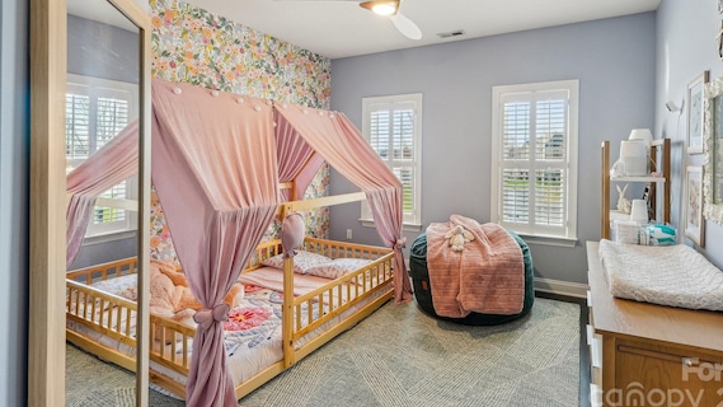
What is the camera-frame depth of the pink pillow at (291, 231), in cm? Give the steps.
Edge pixels: (293, 212), (293, 254)
Physical size across the view ≈ 28.5 cm
Apparent size = 254 - 212 = 42 px
Focal length ≈ 370 px
Distance from the camera = focal length × physical size / apparent size = 370 × 28.5 / 42 = 251.1 cm
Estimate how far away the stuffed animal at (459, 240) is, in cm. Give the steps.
Edge pixels: (449, 247), (468, 229)
Physical size across the view ≈ 24.1 cm
Apparent size = √((468 - 449)² + (247 - 229)²) = 26 px
Distance from the camera = focal length × physical size / apparent size = 370 × 24.1 / 26 = 343.0 cm
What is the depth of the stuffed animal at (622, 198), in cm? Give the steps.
Edge pixels: (625, 184), (626, 214)
Physical size across the view ≈ 24.4 cm
Apparent size = √((626 - 625)² + (214 - 184)²) = 30 px
Distance from the camera = focal length × physical size / apparent size = 370 × 24.4 / 30 = 300.9 cm
